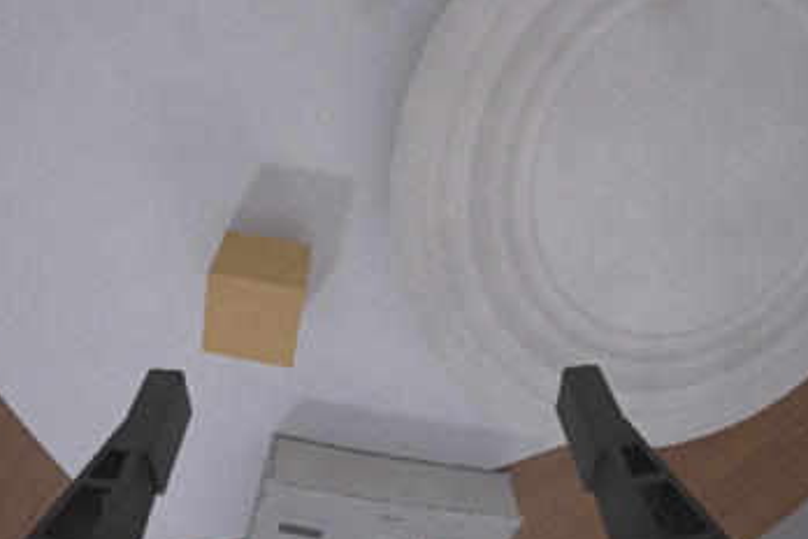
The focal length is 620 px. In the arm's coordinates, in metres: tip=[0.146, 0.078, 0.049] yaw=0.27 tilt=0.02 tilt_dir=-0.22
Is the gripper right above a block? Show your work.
Block: pixel (256, 298)
Where the gripper would land: (366, 219)
Offset right in the picture ≈ -0.038 m
Offset up in the picture ≈ -0.013 m
Picture right, in the arm's axes = (cos(yaw), sin(yaw)) = (cos(0.27), sin(0.27)) = (0.964, 0.267)
Picture up, in the arm's axes = (-sin(yaw), cos(yaw)) = (-0.267, 0.964)
Move = offset right × picture right + offset up × picture up = -0.038 × (0.964, 0.267) + (-0.013) × (-0.267, 0.964) = (-0.033, -0.023) m
Goal = tip + move = (0.146, 0.078) + (-0.033, -0.023) = (0.113, 0.055) m
Length of the move = √((-0.033)² + (-0.023)²) = 0.040 m
Lined up (within 0.02 m)? 0.040 ≥ 0.02, so no
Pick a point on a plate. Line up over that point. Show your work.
Plate: pixel (665, 140)
Where the gripper would land: (366, 219)
Offset right in the picture ≈ 0.115 m
Offset up in the picture ≈ 0.032 m
Picture right, in the arm's axes = (cos(yaw), sin(yaw)) = (cos(0.27), sin(0.27)) = (0.964, 0.267)
Picture up, in the arm's axes = (-sin(yaw), cos(yaw)) = (-0.267, 0.964)
Move = offset right × picture right + offset up × picture up = 0.115 × (0.964, 0.267) + 0.032 × (-0.267, 0.964) = (0.102, 0.062) m
Goal = tip + move = (0.146, 0.078) + (0.102, 0.062) = (0.248, 0.140) m
Length of the move = √(0.102² + 0.062²) = 0.119 m
Lined up to begin with (within 0.02 m)? 0.119 ≥ 0.02, so no
